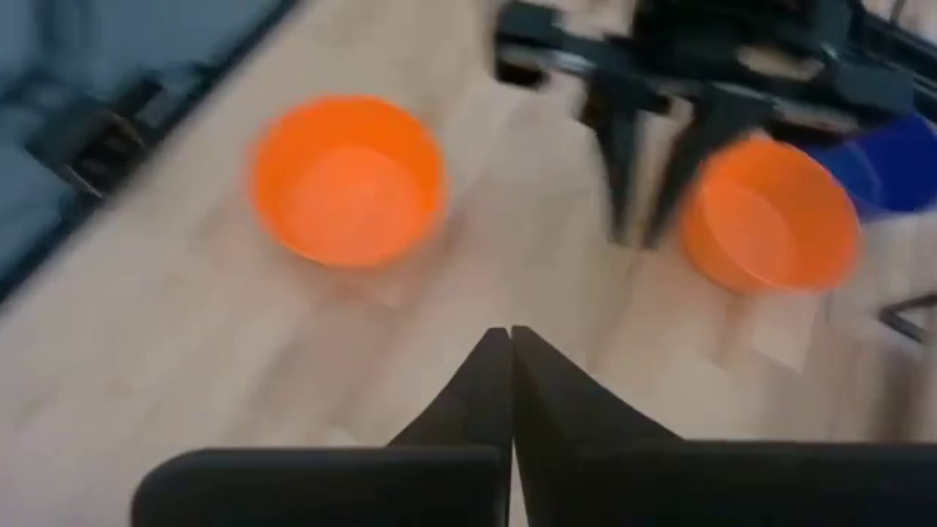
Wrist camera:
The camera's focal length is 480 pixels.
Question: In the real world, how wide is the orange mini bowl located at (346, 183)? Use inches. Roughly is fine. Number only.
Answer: 5

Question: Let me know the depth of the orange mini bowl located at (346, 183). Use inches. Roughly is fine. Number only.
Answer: 13

